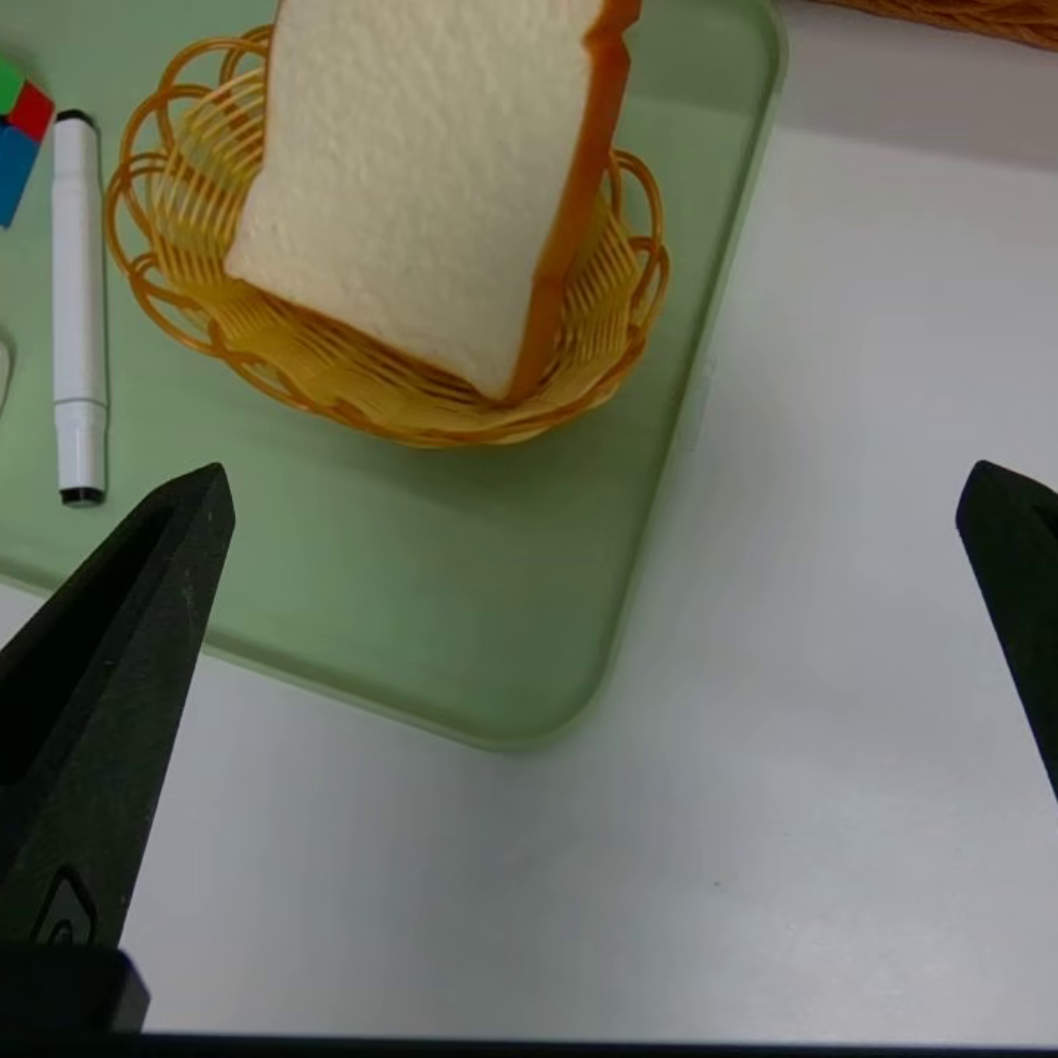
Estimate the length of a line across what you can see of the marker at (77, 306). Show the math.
True size ≈ 15.2 cm
Edges: (73, 110), (82, 505)
Apparent size = √((82 − 73)² + (505 − 110)²) = 395 px
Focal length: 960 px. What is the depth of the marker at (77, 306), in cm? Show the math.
Distance from the camera = focal length × true size / apparent size = 960 × 15.2 / 395 = 36.9 cm
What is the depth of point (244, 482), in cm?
33.6
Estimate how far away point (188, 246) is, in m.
0.32
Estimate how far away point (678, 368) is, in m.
0.31
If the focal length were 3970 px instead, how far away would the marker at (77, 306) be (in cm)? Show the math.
Distance from the camera = focal length × true size / apparent size = 3970 × 15.2 / 395 = 152.8 cm
